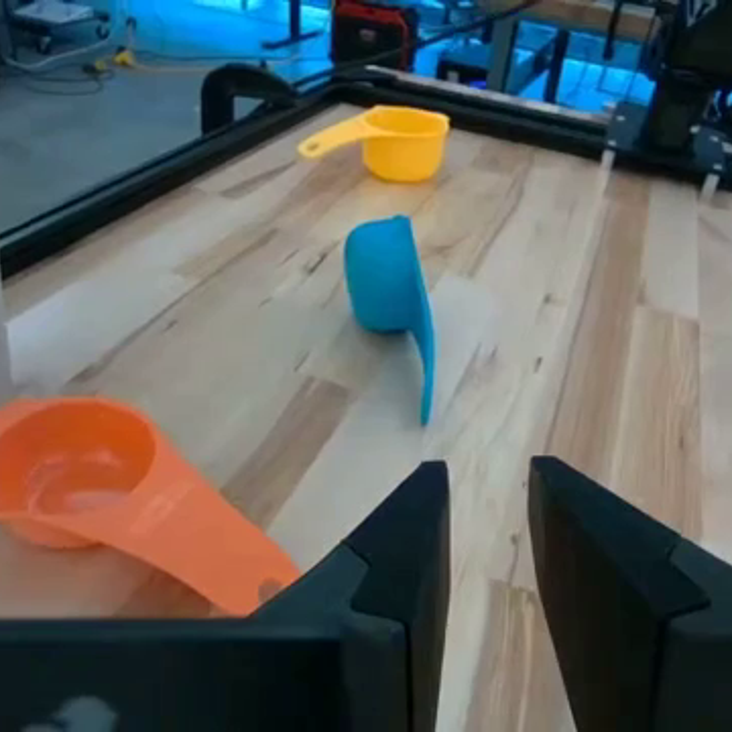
**Question:** Would the orange cup at (88, 478) have to shift left in the image to move horizontally toward the light blue cup at (383, 263)?
**Answer:** no

**Question:** Would pulling the orange cup at (88, 478) toward the light blue cup at (383, 263) mean dragging it to the left in the image?
**Answer:** no

**Question:** Tearing strips off a print of this image starting at its bottom, which of the light blue cup at (383, 263) or the orange cup at (88, 478) is torn away first?
**Answer:** the orange cup

